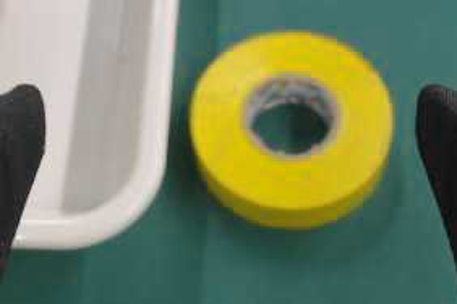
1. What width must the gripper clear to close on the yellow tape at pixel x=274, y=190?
7.4 centimeters
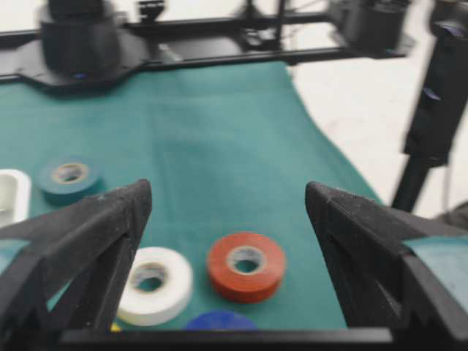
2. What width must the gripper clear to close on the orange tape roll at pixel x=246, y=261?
7.5 centimeters
